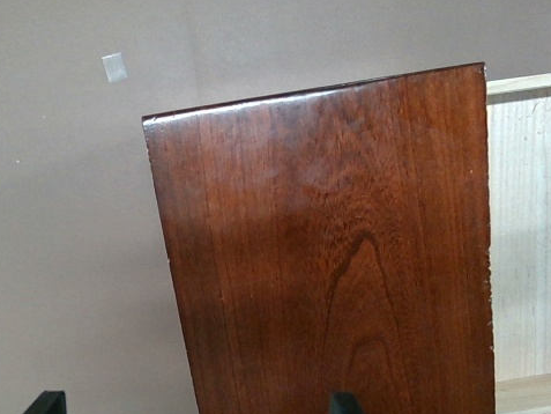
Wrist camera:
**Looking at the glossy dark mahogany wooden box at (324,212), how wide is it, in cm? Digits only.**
25.1

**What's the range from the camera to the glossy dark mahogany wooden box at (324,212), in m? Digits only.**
0.349

